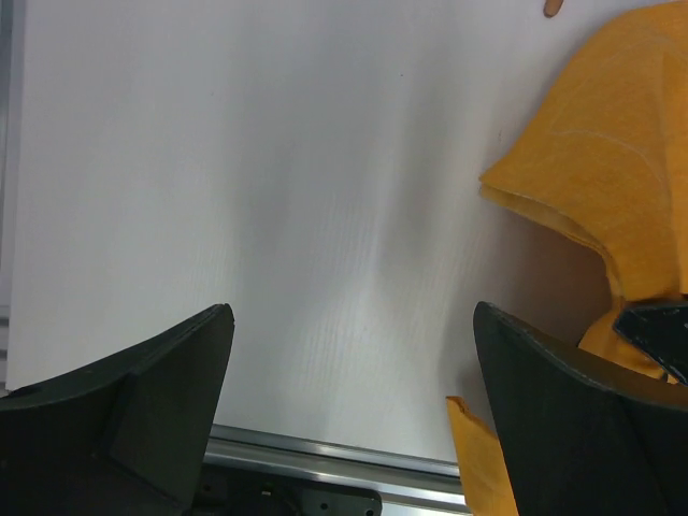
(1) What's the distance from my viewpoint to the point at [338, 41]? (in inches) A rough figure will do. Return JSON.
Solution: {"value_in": 12}
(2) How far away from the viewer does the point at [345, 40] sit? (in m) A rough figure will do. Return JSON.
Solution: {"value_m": 0.30}
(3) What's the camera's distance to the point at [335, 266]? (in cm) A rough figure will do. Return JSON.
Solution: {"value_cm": 33}
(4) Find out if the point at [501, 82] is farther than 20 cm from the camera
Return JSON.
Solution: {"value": true}
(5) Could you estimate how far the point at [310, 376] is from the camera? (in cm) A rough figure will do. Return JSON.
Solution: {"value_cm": 34}
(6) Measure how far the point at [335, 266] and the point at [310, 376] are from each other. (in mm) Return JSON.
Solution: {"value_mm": 95}
